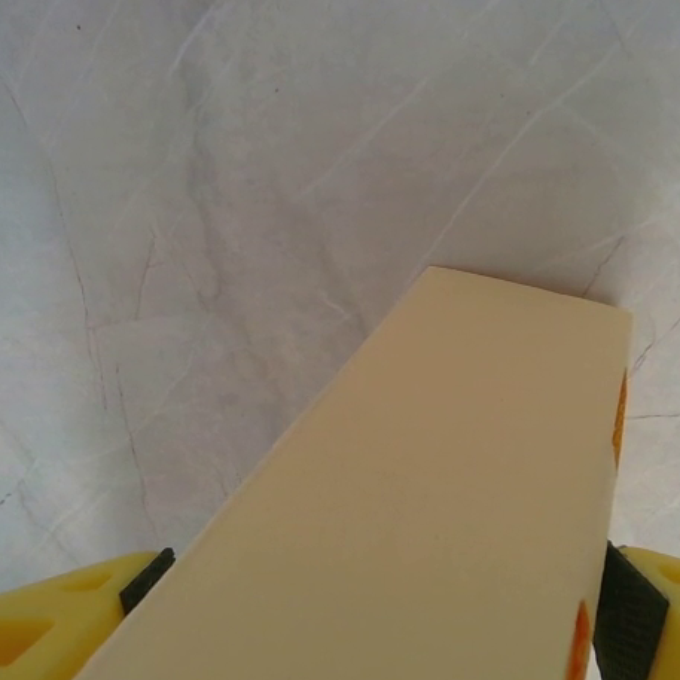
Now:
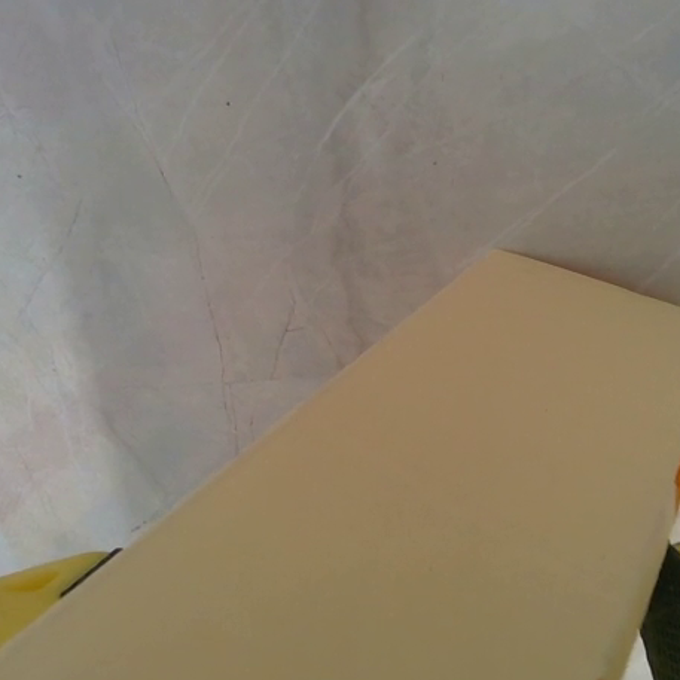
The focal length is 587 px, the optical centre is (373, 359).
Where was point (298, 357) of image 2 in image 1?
[160, 295]
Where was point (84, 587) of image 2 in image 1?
on the gripper
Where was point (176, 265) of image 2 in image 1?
[32, 201]
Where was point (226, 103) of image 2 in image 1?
[77, 27]
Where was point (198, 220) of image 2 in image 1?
[54, 152]
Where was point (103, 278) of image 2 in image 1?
out of view
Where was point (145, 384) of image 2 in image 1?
[4, 335]
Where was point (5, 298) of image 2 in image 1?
out of view
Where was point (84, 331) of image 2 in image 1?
out of view
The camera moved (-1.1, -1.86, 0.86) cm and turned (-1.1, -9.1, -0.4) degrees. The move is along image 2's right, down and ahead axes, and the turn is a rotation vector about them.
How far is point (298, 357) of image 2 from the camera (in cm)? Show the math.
Match in image 1: (160, 295)
Lens distortion: small
With the camera's turn undone = (160, 295) rotated by (1.1, 9.1, 0.4) degrees = (261, 285)
Disparity in y = 285 - 357 = -72 px
Pixels from centre = 285 - 359 = -74 px
Depth = (focal length * move down - pixels from centre * move ahead) / disparity = (587 * (-1.86) - (-74) * 0.86) / (-72) = (-1091.82 - (-63.64)) / (-72) = -1028.18 / (-72) = 14.3 cm
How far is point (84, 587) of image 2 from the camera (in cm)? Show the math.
Match in image 1: it moves with the camera, so can't triangulate
Estimated depth ≈ 6.2 cm
